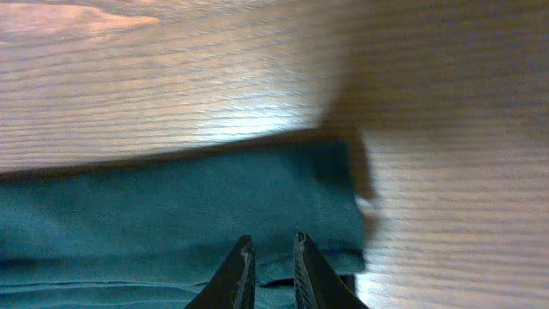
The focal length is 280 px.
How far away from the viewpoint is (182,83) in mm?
143

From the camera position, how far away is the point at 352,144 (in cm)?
13.2

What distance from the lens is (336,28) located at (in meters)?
0.119

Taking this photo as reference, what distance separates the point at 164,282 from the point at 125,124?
9.7 centimetres

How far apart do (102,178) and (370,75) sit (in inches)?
6.18

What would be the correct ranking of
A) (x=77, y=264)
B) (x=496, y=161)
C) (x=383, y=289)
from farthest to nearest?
(x=77, y=264) → (x=383, y=289) → (x=496, y=161)

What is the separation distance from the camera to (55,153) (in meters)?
0.177

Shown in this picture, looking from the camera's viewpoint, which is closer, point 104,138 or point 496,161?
point 496,161

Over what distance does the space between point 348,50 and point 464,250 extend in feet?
0.357

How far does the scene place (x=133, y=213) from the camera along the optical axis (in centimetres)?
16.1

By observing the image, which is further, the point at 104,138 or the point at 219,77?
the point at 104,138

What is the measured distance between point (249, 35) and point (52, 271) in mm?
203

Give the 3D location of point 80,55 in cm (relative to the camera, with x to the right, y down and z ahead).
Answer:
(-10.7, -5.4, 15.2)

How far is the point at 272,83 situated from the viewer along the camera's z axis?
0.132 metres

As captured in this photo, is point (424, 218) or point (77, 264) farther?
point (77, 264)

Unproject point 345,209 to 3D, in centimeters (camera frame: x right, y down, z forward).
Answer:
(3.3, 2.6, 13.3)

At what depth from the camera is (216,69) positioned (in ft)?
0.448

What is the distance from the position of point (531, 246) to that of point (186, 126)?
173mm

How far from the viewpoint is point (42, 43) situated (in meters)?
0.155

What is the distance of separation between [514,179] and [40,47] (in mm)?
249

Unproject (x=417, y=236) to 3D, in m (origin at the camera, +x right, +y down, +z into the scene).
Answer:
(0.070, 0.040, 0.137)

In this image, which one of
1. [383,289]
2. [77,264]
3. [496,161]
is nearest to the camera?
[496,161]

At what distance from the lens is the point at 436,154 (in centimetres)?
12.4
